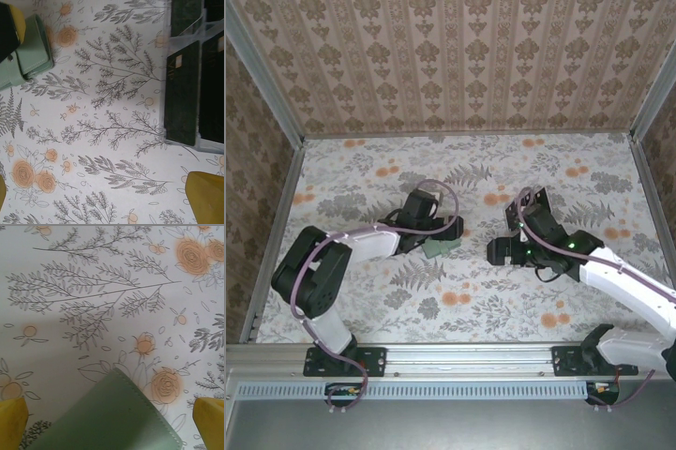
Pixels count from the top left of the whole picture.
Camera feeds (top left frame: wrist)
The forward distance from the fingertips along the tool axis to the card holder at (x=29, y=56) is 181 millimeters.
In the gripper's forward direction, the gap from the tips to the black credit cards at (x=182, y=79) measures 88 millimeters.
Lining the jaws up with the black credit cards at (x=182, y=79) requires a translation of 79 millimeters right and 30 millimeters up.
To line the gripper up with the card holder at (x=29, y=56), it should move 85 millimeters left and 36 millimeters up.
